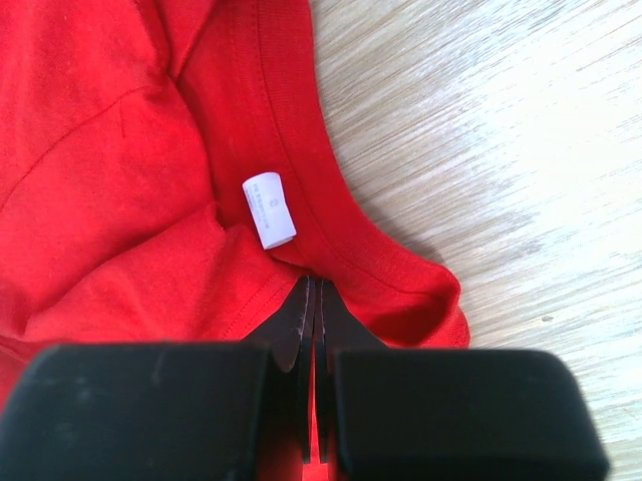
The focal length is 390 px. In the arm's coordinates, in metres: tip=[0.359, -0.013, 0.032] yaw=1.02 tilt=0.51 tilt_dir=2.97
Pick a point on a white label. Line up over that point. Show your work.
White label: at (269, 209)
Going straight down, the gripper lands at: (322, 270)
Error right in the image: about -0.019 m
Error up in the image: about 0.028 m
Image right, in the arm's axes = (cos(yaw), sin(yaw)) = (cos(1.02), sin(1.02)) = (0.523, 0.852)
Image up, in the arm's axes = (-sin(yaw), cos(yaw)) = (-0.852, 0.523)
Move = error right * image right + error up * image up = -0.019 * (0.523, 0.852) + 0.028 * (-0.852, 0.523) = (-0.034, -0.002) m
New position = tip + move = (0.359, -0.013) + (-0.034, -0.002) = (0.325, -0.015) m
Length of the move = sqrt((-0.034)^2 + (-0.002)^2) = 0.034 m
Lined up to begin with (within 0.02 m)? 0.034 >= 0.02, so no
